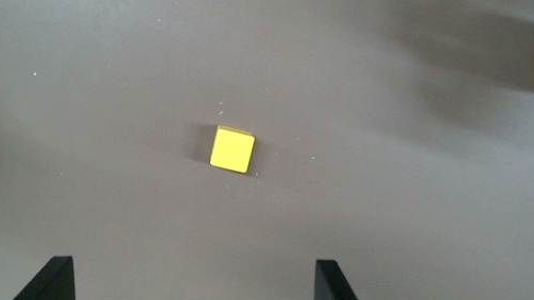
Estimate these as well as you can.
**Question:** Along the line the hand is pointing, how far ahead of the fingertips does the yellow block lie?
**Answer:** Approximately 37.5 cm

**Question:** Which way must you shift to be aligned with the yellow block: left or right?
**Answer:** Right

